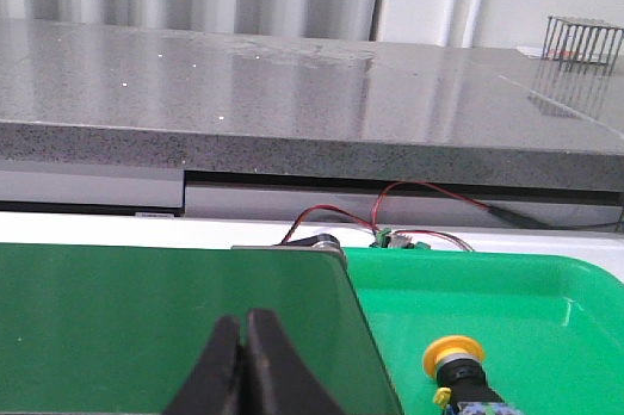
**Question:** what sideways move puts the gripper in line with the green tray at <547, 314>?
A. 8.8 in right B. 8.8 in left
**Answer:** A

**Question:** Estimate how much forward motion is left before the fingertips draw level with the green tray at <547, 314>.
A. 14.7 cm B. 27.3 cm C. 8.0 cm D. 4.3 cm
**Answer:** B

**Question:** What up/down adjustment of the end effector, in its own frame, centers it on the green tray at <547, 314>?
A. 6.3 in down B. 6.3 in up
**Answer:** A

